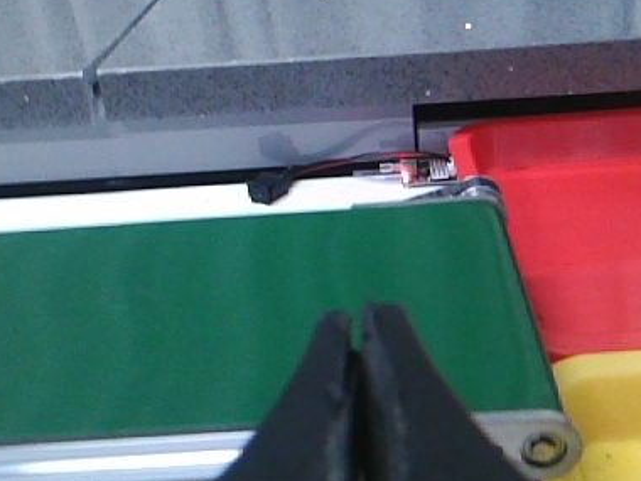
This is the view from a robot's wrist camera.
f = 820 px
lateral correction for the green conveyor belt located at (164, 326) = Left
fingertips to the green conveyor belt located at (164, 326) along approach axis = 19.8 centimeters
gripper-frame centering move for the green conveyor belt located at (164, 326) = Left 8.0 centimeters / down 11.9 centimeters
